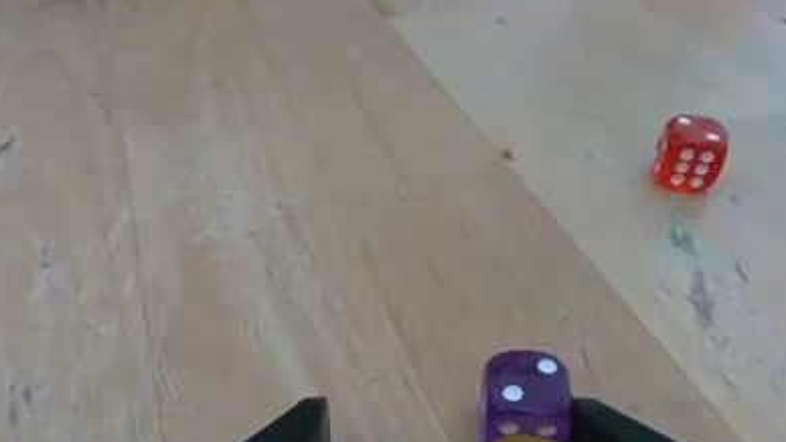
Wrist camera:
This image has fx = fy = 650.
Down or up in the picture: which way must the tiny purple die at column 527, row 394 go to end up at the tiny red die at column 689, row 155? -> Up.
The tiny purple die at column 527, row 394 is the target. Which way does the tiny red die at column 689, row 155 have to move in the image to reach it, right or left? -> Left.
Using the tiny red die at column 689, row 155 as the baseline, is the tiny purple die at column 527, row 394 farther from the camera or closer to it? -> Closer.
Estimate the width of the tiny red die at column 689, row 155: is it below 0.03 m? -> Yep.
